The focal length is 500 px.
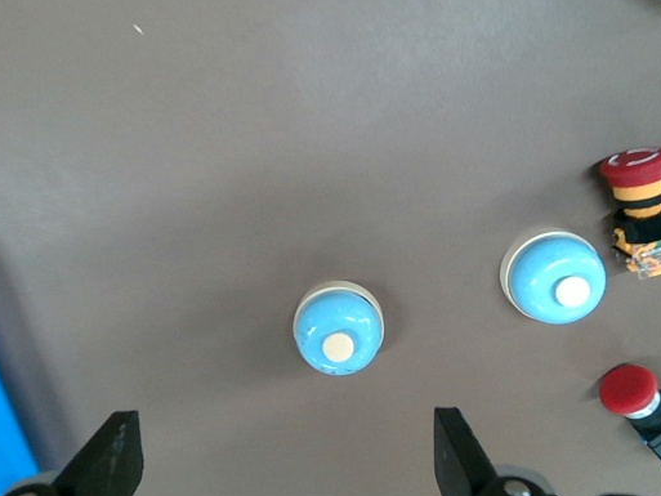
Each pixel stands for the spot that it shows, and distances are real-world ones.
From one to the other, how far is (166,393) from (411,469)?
0.20 metres

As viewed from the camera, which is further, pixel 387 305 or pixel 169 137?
pixel 387 305

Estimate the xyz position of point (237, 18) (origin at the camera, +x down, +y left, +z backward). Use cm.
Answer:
(-14.8, 6.0, -31.5)

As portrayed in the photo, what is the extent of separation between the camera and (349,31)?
0.31m

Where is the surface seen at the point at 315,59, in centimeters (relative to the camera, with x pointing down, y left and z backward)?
(-12.2, 1.0, -32.0)

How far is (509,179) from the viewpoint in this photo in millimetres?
334

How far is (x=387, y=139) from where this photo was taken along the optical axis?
1.087 ft

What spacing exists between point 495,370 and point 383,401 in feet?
0.28

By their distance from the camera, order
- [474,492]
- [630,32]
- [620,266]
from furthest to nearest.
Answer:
1. [620,266]
2. [630,32]
3. [474,492]

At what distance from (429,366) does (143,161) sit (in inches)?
9.97

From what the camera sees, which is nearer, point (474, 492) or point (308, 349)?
point (474, 492)

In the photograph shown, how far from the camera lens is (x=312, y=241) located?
0.35 m

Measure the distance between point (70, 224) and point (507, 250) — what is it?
0.31m

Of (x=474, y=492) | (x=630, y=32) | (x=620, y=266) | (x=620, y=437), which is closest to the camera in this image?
(x=474, y=492)

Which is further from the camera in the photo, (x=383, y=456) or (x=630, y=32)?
(x=383, y=456)

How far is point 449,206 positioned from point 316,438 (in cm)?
20.7

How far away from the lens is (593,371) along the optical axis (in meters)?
0.37

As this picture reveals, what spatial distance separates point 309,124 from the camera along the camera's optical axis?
331 millimetres

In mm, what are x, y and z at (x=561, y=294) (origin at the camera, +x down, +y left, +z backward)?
(29, -143, -312)

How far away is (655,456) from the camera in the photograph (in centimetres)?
38.2

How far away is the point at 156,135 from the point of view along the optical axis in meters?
0.34

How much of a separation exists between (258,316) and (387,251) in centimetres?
10.6

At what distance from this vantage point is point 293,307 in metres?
0.37
